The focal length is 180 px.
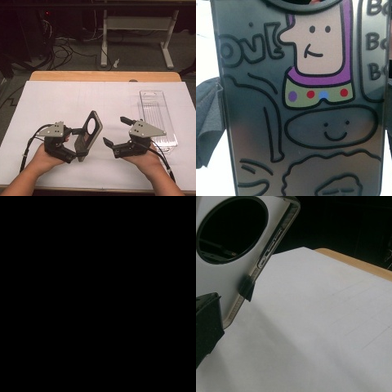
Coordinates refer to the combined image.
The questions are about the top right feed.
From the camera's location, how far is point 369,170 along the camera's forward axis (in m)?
0.086

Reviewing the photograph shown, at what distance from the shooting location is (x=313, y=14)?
0.070m

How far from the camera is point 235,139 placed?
79 mm

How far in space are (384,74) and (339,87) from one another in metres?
0.022

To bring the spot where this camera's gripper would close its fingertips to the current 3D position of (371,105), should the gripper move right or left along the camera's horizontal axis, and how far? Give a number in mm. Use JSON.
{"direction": "right", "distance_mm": 29}

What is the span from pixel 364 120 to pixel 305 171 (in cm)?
3.5

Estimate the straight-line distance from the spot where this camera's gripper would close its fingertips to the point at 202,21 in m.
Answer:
0.340

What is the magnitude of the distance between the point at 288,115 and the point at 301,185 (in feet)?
0.112

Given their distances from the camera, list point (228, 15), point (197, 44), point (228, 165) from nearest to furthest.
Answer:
point (228, 15) → point (228, 165) → point (197, 44)

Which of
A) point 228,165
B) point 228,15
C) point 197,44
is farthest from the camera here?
point 197,44

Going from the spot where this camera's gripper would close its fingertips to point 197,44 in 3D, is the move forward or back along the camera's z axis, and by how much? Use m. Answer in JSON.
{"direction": "forward", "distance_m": 0.217}

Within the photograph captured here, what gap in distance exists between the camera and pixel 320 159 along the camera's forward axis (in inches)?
3.16

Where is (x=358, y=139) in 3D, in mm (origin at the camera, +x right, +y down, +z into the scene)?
(30, 19, 81)

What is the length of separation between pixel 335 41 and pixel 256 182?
0.071 metres

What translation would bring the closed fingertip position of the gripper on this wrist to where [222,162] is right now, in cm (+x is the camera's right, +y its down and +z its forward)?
(-7.4, 6.6, 6.2)

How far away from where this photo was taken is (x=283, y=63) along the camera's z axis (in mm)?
73

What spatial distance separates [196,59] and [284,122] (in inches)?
10.78

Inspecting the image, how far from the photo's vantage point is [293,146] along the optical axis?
0.078 meters

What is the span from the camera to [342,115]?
7.8 cm

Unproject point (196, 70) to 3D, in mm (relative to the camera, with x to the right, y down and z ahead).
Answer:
(-146, -41, 267)

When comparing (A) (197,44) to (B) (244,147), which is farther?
(A) (197,44)

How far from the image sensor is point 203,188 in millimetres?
149

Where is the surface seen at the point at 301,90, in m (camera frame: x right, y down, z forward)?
(0.003, -0.003, 0.075)

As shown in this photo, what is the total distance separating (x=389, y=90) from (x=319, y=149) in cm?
4.2

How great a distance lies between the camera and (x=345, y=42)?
0.073m

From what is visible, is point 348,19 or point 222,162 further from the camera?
point 222,162

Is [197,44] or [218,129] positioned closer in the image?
[218,129]
